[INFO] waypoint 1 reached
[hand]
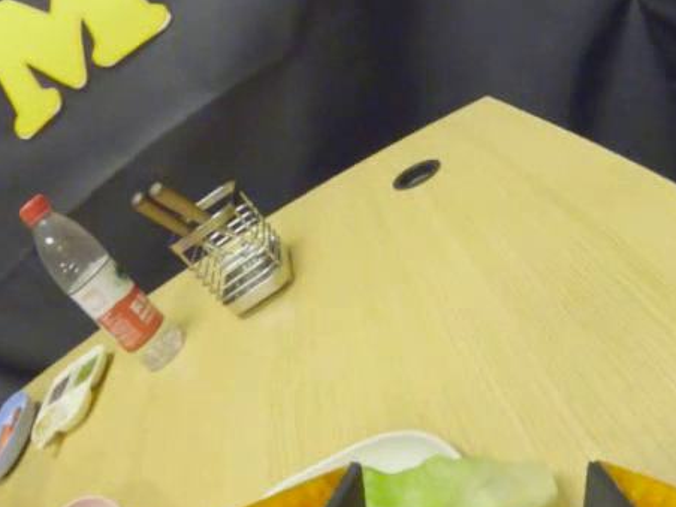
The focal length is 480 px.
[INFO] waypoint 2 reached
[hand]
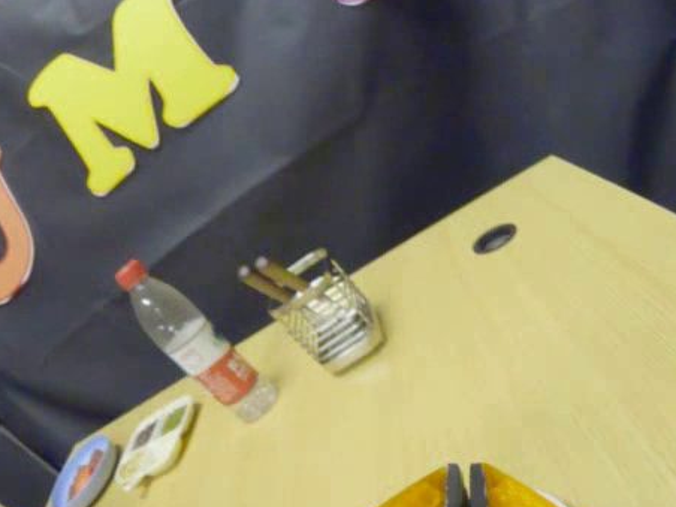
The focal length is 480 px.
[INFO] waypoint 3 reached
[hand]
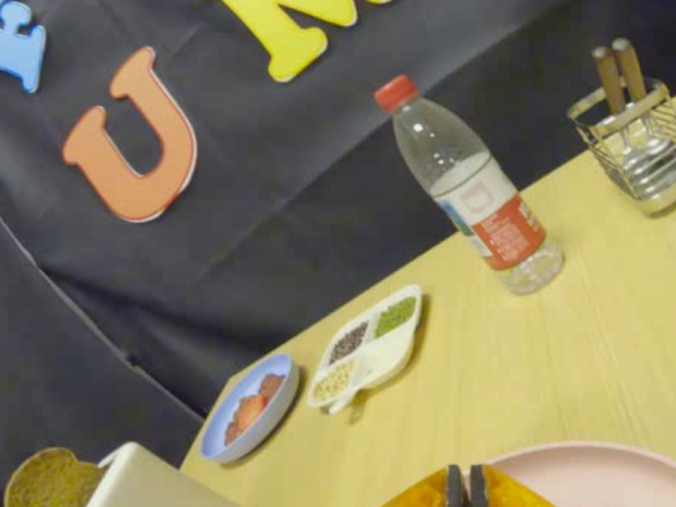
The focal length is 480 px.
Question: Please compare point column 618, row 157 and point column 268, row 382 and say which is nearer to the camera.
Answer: Point column 618, row 157 is nearer the lens.

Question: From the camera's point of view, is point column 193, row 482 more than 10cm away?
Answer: Yes

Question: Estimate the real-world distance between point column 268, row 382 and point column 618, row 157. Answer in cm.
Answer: Straight line: 55.4cm.

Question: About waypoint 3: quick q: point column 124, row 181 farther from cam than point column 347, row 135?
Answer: Yes

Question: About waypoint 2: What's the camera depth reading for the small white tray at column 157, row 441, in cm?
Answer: Estimated at 59.8cm.

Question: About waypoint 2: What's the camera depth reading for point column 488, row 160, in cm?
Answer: About 78.3cm from the camera.

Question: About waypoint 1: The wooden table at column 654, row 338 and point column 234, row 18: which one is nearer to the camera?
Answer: I'd say the wooden table at column 654, row 338.

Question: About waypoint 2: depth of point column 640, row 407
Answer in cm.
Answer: Around 23.1cm.

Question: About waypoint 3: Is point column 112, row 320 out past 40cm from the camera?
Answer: Yes

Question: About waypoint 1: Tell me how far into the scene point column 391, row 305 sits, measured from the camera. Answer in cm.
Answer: Roughly 35.3cm from the viewpoint.

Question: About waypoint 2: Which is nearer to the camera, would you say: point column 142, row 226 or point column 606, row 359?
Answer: The closer one is point column 606, row 359.

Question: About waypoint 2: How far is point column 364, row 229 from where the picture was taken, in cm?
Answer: I'd estimate 83.4cm.

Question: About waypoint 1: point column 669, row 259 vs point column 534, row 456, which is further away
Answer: I'd go with point column 669, row 259.

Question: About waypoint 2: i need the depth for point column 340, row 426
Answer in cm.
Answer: That's 42.0cm.

